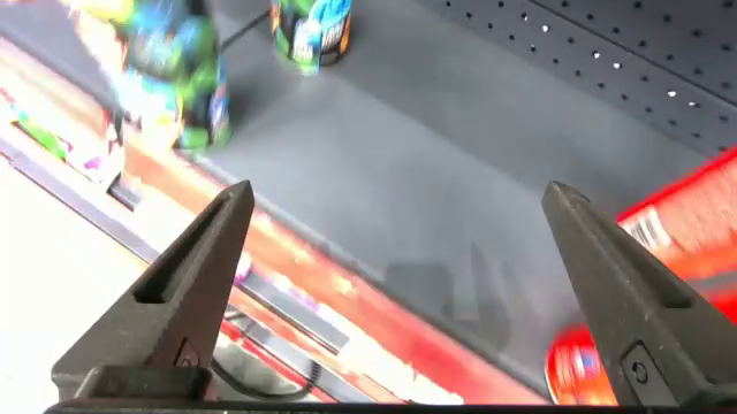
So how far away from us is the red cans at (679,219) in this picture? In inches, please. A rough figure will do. approx. 10 in
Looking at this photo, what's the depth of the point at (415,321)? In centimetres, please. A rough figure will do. approx. 25 cm
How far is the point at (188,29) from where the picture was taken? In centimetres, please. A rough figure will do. approx. 20 cm
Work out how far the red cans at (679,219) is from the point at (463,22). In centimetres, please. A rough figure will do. approx. 28 cm
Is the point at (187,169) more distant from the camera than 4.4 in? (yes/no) yes
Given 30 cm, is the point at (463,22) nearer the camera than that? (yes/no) no
